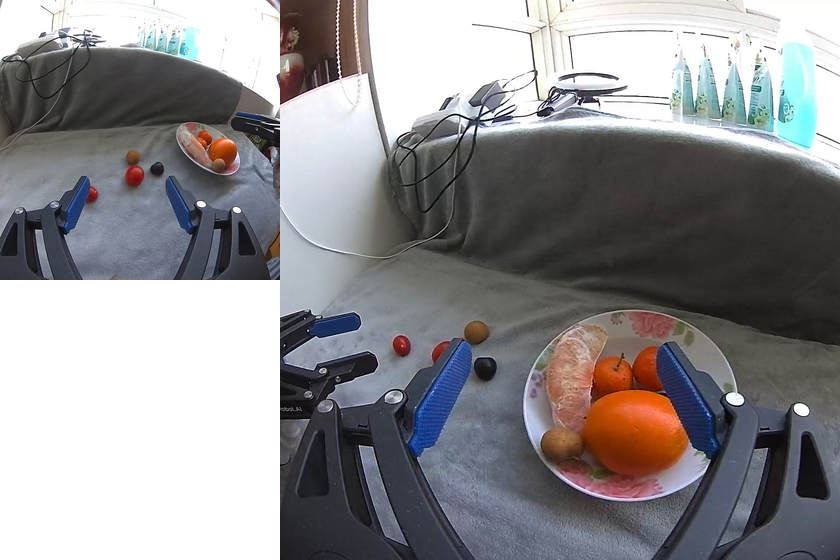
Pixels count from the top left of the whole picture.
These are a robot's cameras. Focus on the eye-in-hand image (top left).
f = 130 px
The range from the camera to the dark plum at pixel x=157, y=168 is 0.226 meters.
The real-world width of the dark plum at pixel x=157, y=168 is close to 0.025 meters.
From where the picture was taken, the flowered plate at pixel x=232, y=170 is about 0.212 meters away.
The dark plum at pixel x=157, y=168 and the flowered plate at pixel x=232, y=170 sit about 0.170 meters from each other.
